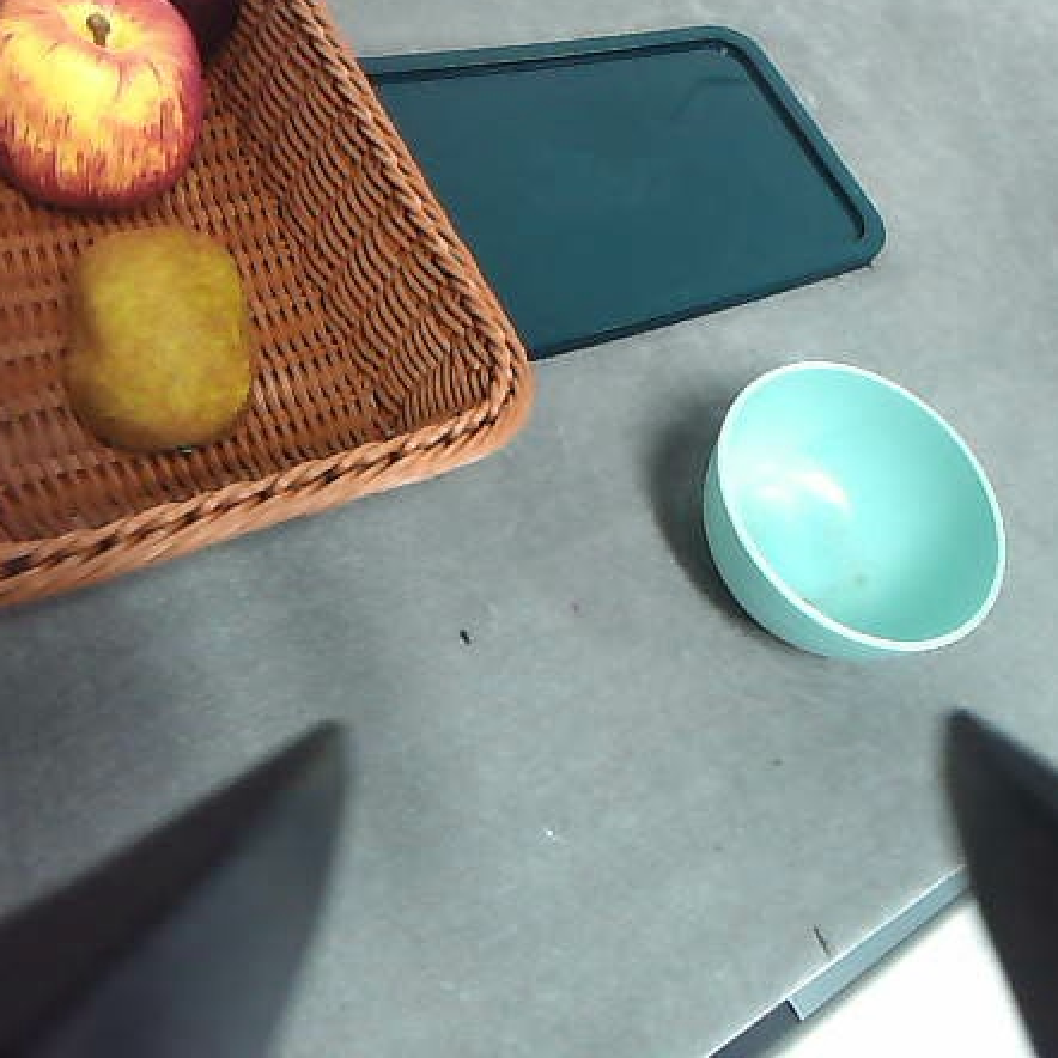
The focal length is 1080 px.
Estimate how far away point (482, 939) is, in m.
0.33
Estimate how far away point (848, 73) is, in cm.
63.1
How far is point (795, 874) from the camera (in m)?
0.38
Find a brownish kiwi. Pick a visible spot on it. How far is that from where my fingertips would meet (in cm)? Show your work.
Where the fingertips would meet: at (658, 746), depth ≈ 12.3 cm
Brownish kiwi: at (159, 341), depth ≈ 32.2 cm
Forward = object depth − fingertip depth = 32.2 − 12.3 = 19.9 cm
Right of the fingertips ≈ -14.6 cm
Down from the fingertips ≈ -7.2 cm
Total distance = √(forward² + right² + down²) = √(19.9² + (-14.6)² + (-7.2)²) = 25.7 cm
